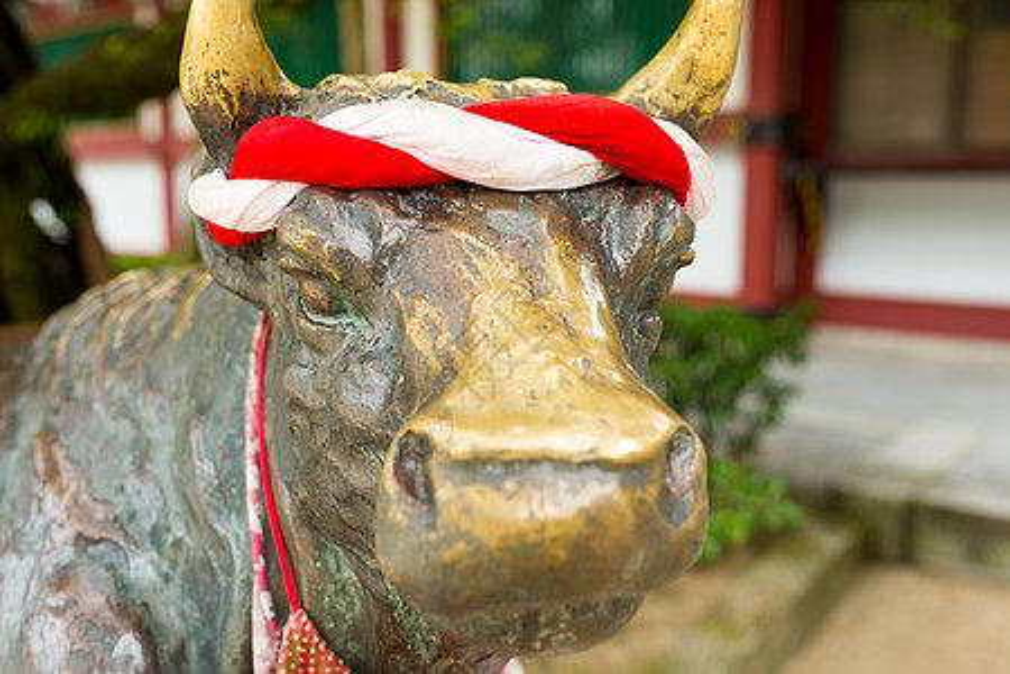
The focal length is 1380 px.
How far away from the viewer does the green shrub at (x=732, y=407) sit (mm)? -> about 3369 millimeters
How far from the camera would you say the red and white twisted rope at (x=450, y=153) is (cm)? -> about 105.8 centimeters
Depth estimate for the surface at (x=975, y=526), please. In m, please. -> about 3.346 meters
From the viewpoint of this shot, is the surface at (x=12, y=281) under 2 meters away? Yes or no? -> no
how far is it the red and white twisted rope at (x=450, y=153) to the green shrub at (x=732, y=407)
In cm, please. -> about 240.8 centimeters
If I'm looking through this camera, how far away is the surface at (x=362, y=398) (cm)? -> about 108.3 centimeters
